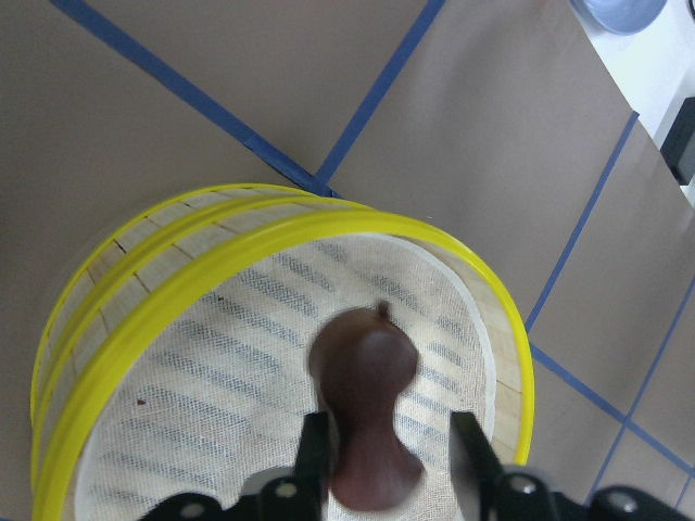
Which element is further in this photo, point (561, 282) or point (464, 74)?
point (561, 282)

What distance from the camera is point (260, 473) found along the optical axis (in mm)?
135

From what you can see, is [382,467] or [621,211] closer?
[382,467]

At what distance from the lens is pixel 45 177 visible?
23.3 centimetres

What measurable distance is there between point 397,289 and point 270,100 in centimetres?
13.0

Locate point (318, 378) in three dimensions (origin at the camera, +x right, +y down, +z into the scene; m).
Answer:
(-0.011, 0.039, 0.164)

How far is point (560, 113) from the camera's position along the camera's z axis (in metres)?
0.406

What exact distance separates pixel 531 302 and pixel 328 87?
257mm

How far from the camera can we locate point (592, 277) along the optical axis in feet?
1.550

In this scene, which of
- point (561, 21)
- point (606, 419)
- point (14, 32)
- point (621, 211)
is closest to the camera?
point (14, 32)

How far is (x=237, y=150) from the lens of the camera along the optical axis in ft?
0.908

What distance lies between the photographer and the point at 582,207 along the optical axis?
444mm

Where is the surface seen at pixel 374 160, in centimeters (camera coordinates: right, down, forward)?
(1.4, -6.4, 32.4)

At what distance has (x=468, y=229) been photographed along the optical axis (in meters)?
0.379

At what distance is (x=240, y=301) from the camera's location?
201 mm

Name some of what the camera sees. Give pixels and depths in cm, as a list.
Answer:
- bun [363,390]: 15.6 cm
- steamer [272,232]: 17.2 cm

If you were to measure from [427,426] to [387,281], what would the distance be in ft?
0.295

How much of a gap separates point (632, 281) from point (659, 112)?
18.0 centimetres
